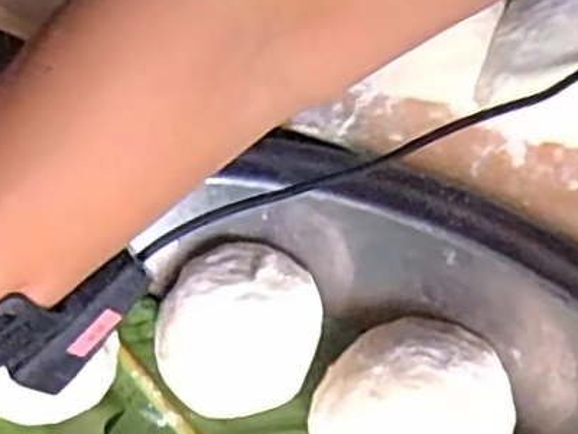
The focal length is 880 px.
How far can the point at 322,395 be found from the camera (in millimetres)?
439

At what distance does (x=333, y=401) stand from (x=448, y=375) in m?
0.058

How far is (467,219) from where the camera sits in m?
0.451

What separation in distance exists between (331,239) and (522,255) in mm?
99

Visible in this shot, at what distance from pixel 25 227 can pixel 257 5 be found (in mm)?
100

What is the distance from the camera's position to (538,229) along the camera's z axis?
1.486 ft

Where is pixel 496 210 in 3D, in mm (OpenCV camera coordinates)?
(104, -2, 455)

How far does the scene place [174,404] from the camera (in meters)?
0.462

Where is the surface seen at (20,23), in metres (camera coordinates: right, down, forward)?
(-0.166, -0.118, 0.553)

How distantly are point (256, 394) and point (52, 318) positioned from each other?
174 mm

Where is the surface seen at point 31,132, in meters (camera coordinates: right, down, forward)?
(-0.077, -0.025, 0.262)

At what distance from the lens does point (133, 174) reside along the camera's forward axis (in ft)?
0.919

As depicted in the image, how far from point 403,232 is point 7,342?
0.734 feet

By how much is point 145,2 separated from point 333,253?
251 mm

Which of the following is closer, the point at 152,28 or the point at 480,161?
the point at 152,28

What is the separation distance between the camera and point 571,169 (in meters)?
0.481

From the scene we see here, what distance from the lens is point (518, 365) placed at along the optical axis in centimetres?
45.0

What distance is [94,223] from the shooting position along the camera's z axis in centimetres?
28.6

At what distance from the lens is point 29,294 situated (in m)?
0.295
